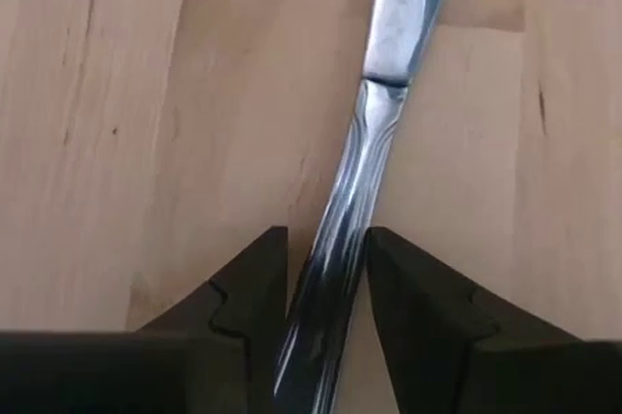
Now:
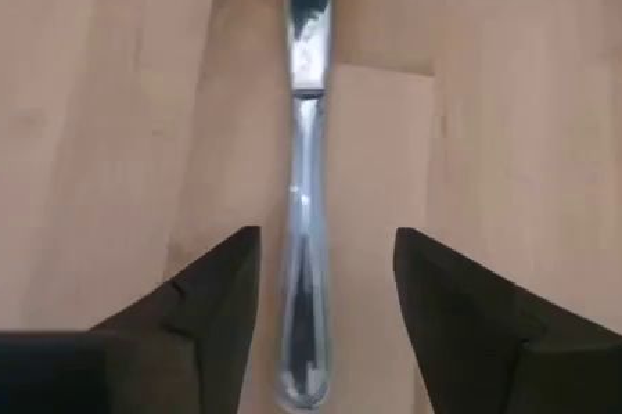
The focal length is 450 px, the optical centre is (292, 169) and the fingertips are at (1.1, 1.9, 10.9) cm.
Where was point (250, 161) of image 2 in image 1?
[250, 158]
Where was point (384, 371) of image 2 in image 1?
out of view
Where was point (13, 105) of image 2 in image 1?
out of view
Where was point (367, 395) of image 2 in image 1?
out of view
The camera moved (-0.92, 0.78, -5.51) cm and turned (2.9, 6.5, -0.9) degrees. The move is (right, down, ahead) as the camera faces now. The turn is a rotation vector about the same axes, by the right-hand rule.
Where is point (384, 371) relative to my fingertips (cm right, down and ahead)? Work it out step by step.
Same point in image 1: out of view, so can't triangulate
Estimated depth ~ 15.7 cm
Right of the camera = (x - centre x) * depth / focal length = (384 - 292) * 15.7 / 450 = 3.2 cm
Down from the camera = (y - centre y) * depth / focal length = (371 - 169) * 15.7 / 450 = 7.0 cm
Offset = (right, down, depth) - fingertips = (3.2, 7.0, 15.7) - (1.1, 1.9, 10.9) = (2.1, 5.1, 4.8) cm
Between the fingers? no
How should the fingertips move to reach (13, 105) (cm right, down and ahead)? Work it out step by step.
Same point in image 1: out of view, so can't triangulate
Estimated depth ~ 16.8 cm
Right of the camera ~ -10.6 cm
Down from the camera ~ -2.4 cm
Offset = (right, down, depth) - fingertips = (-10.6, -2.4, 16.8) - (1.1, 1.9, 10.9) = (-11.7, -4.3, 5.9) cm
Between the fingers? no
